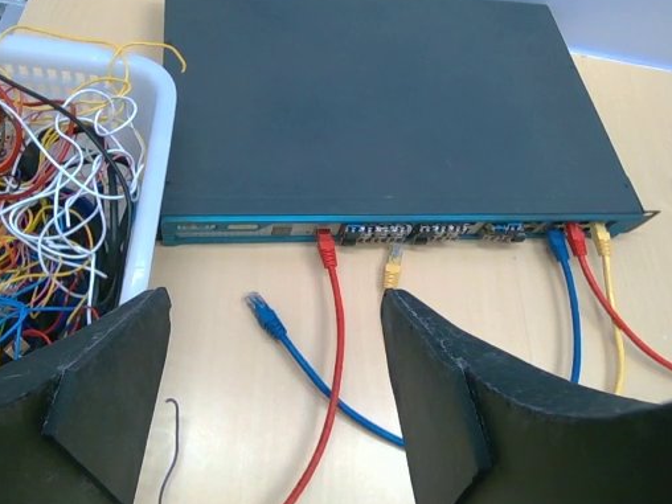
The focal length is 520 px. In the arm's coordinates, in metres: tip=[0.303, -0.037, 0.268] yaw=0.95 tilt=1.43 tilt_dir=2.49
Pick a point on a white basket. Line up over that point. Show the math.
White basket: pixel (52, 68)
Going straight down, the gripper lands at: (230, 445)
Gap right in the picture ≈ -0.147 m
Gap up in the picture ≈ 0.235 m
Picture right, in the arm's axes = (cos(yaw), sin(yaw)) = (cos(0.95), sin(0.95)) = (0.582, 0.813)
Picture up, in the arm's axes = (-sin(yaw), cos(yaw)) = (-0.813, 0.582)
Move = gap right × picture right + gap up × picture up = -0.147 × (0.582, 0.813) + 0.235 × (-0.813, 0.582) = (-0.277, 0.017) m
Goal = tip + move = (0.303, -0.037) + (-0.277, 0.017) = (0.026, -0.020) m
Distance to move = √((-0.277)² + 0.017²) = 0.278 m
Lined up already (within 0.02 m)? 0.278 ≥ 0.02, so no
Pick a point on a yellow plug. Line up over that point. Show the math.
Yellow plug: pixel (393, 263)
Going straight down, the gripper lands at: (230, 445)
Gap right in the picture ≈ 0.131 m
Gap up in the picture ≈ 0.147 m
Picture right, in the arm's axes = (cos(yaw), sin(yaw)) = (cos(0.95), sin(0.95)) = (0.582, 0.813)
Picture up, in the arm's axes = (-sin(yaw), cos(yaw)) = (-0.813, 0.582)
Move = gap right × picture right + gap up × picture up = 0.131 × (0.582, 0.813) + 0.147 × (-0.813, 0.582) = (-0.043, 0.192) m
Goal = tip + move = (0.303, -0.037) + (-0.043, 0.192) = (0.260, 0.155) m
Distance to move = √((-0.043)² + 0.192²) = 0.197 m
Lined up already (within 0.02 m)? 0.197 ≥ 0.02, so no
